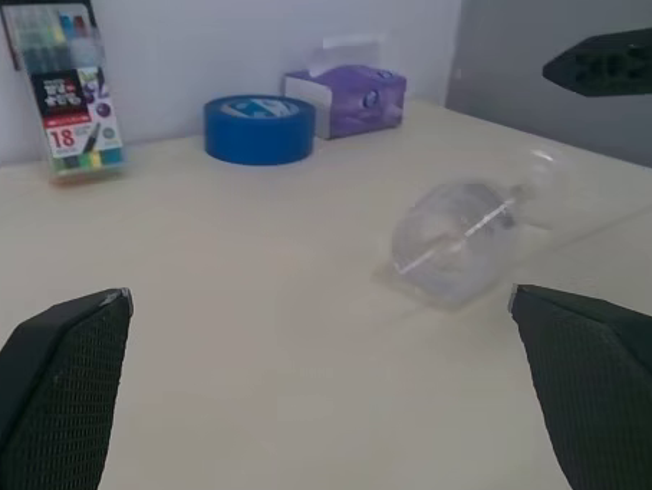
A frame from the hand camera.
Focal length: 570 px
### Which is the far one, point (352, 49) or point (555, 371)?
Point (352, 49) is more distant.

### So how far away from us is point (82, 26) in this picture?
It's 0.491 metres away.

### Taking 0.27 metres as the threshold, is point (312, 128) beyond it from the camera?
Yes.

### Guess how far point (295, 63) is from the lens.
0.690 metres, roughly.

### Guess how far point (579, 302) is from the lens.
I'd say 0.091 metres.

### camera to point (635, 334) distance pls
Approximately 0.078 metres.

### Report the point-to-point distance between point (352, 49) and point (579, 302).
roughly 0.623 metres

### Give me the direct distance from point (295, 63) to point (635, 334).
Best guess: 0.659 metres.

